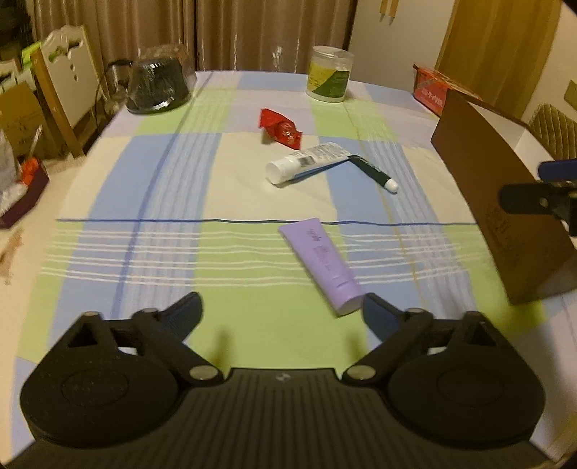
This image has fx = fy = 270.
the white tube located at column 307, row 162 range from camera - 31 cm
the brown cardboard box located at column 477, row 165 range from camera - 31 cm
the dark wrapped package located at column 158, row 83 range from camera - 37 cm
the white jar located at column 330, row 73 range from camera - 43 cm
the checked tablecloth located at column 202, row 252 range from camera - 25 cm
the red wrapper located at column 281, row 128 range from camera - 35 cm
